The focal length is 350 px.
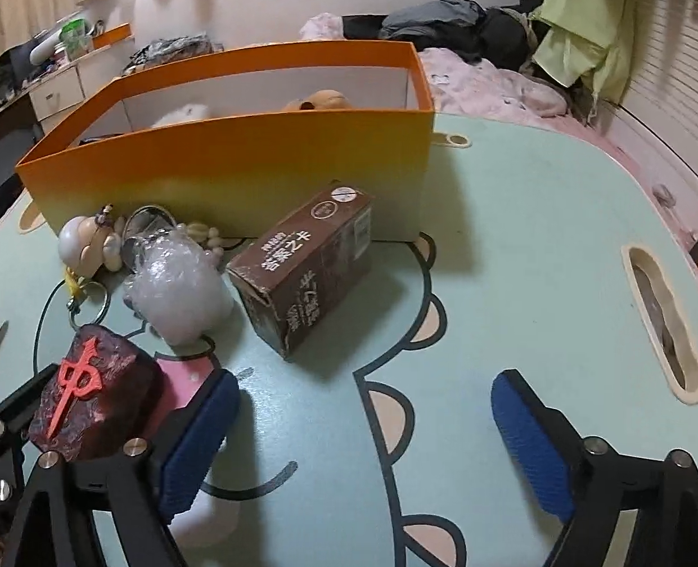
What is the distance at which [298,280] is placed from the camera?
0.345 ft

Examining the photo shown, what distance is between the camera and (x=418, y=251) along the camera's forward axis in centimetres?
15.7

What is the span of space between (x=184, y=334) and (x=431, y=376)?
91mm

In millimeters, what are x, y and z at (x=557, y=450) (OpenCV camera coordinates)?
(48, 40, 64)

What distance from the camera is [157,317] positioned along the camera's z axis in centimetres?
10.9

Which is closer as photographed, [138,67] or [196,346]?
[196,346]

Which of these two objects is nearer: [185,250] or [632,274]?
[185,250]

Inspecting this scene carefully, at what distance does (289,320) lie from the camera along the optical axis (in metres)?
0.112

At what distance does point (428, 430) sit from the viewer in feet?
0.347

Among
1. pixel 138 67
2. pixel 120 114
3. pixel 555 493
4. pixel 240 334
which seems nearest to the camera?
pixel 555 493

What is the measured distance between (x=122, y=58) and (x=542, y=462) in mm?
1783

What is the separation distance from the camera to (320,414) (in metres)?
0.111

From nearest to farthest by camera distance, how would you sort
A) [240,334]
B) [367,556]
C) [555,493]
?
1. [555,493]
2. [367,556]
3. [240,334]

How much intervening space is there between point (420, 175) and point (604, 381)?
0.375 feet

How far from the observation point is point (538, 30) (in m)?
0.762

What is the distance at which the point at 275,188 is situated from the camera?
136 millimetres

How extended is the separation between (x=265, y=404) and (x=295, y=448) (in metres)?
0.019

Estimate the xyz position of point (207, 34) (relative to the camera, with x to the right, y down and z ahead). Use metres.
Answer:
(-0.611, -1.050, 1.097)

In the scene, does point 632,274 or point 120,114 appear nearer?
point 632,274

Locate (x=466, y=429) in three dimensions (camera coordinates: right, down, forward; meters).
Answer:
(0.039, 0.049, 0.105)

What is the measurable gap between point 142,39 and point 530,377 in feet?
5.925

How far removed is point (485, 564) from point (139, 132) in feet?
0.657

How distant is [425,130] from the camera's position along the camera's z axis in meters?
0.112
